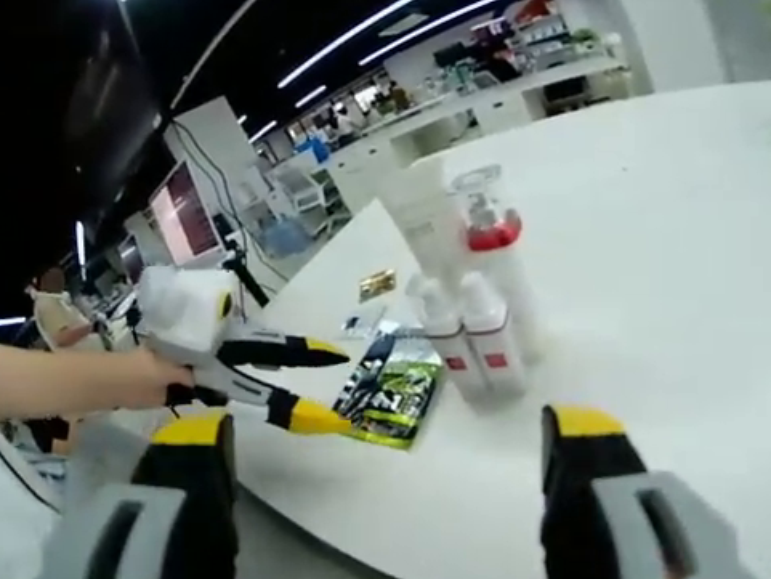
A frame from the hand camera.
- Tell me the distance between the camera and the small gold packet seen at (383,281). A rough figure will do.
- 21 in
